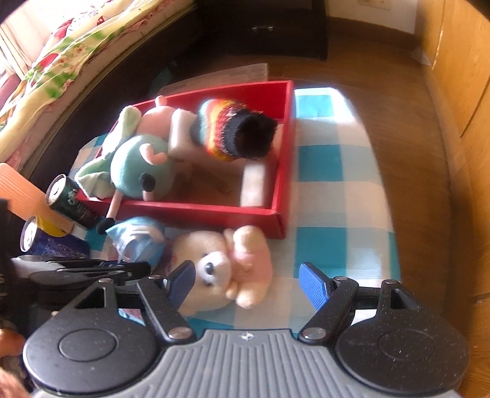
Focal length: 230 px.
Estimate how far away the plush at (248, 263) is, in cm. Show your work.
Actual size ≈ 7.3 cm
Edge pixels: (247, 225), (250, 308)
Apparent size = √((250 − 247)² + (308 − 225)²) = 83 px
Distance = focal length × actual size ÷ apparent size = 230 × 7.3 ÷ 83 = 20.2 cm
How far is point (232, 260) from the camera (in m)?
0.196
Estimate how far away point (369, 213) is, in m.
0.223
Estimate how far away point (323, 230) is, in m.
0.228
